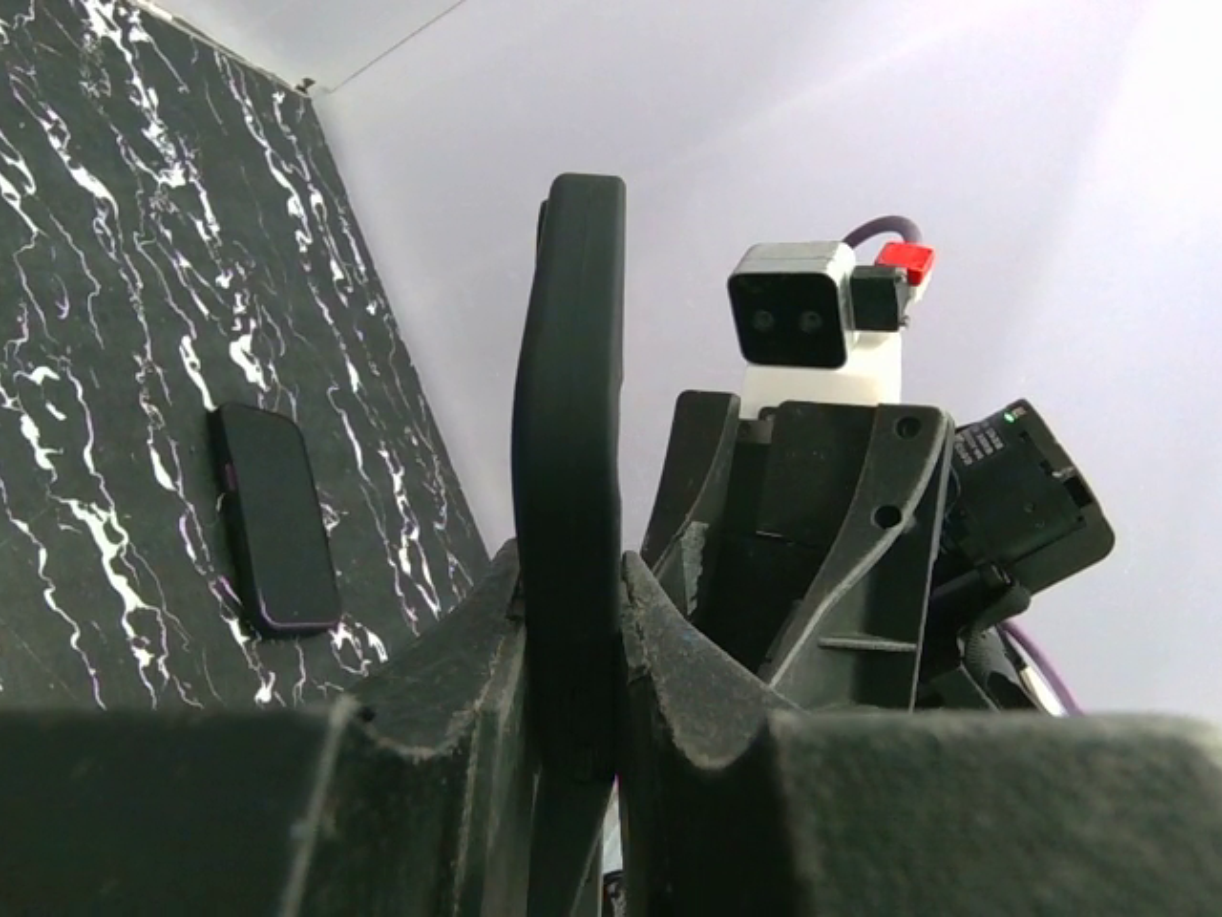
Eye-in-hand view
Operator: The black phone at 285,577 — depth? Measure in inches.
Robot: 20.0 inches
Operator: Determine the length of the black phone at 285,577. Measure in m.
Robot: 0.151 metres
